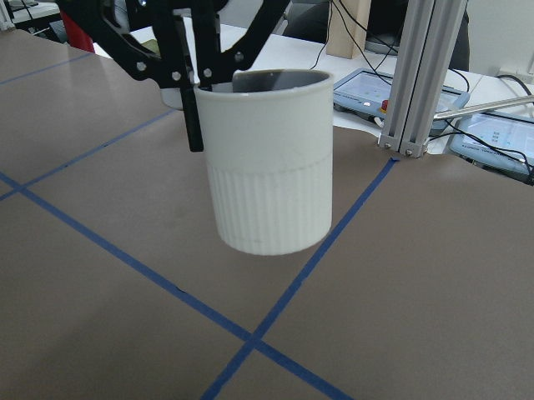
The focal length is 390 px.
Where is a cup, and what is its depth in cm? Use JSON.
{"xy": [265, 120], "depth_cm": 21.7}
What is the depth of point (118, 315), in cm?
36.9
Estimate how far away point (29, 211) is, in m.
0.490
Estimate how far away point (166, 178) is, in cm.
54.4
